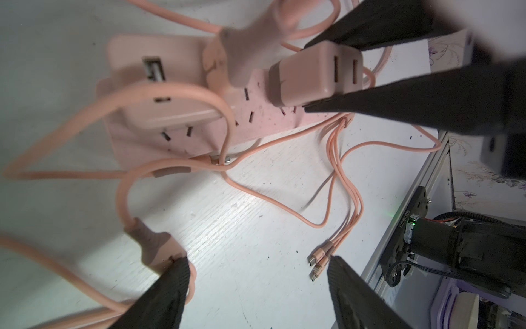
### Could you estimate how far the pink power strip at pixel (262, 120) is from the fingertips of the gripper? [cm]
~8.6 centimetres

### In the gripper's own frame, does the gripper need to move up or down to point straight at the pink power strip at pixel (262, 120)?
up

